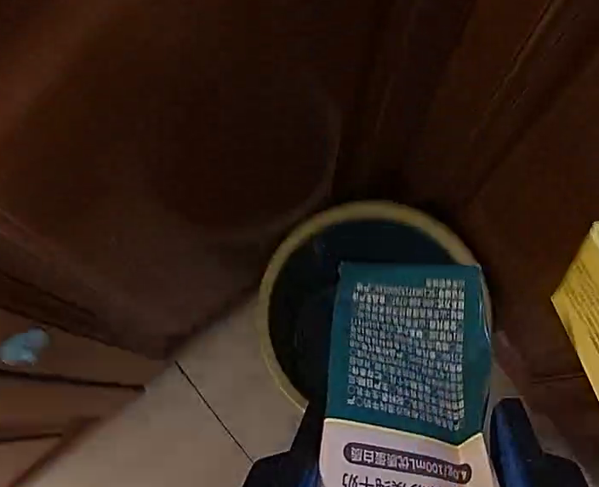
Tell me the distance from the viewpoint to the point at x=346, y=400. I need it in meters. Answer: Approx. 0.100m.
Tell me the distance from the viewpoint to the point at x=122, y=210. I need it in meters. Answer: Approx. 0.294m.
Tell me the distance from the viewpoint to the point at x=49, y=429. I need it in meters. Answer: Approx. 0.528m.
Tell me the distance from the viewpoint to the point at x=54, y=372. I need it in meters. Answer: Approx. 0.402m.
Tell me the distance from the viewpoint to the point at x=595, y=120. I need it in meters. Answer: Approx. 0.290m.
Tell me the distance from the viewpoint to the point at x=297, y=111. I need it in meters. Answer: Approx. 0.336m.
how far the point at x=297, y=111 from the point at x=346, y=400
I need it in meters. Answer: Approx. 0.263m.
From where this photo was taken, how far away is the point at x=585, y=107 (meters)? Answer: Approx. 0.291m.
